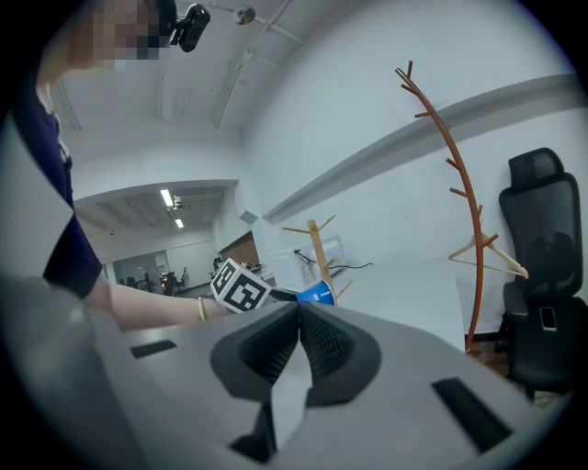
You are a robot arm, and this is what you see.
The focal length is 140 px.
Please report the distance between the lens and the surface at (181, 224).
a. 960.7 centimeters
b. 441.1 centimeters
b
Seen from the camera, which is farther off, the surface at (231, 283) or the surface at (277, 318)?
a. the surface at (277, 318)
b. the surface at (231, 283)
b
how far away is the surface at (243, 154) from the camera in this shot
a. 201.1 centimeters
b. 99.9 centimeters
a
